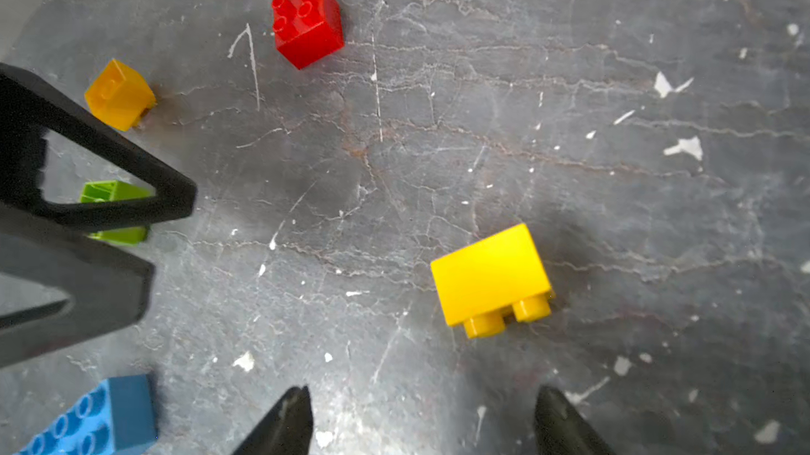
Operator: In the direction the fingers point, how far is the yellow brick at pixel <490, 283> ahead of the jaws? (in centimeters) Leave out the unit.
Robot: 2.5
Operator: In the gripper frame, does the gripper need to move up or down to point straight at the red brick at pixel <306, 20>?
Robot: up
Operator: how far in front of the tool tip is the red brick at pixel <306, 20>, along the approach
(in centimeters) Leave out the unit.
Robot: 14.3
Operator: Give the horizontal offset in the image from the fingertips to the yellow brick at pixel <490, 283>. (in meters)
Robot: right by 0.018
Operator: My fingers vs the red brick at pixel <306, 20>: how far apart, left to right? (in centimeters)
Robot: left by 6.3
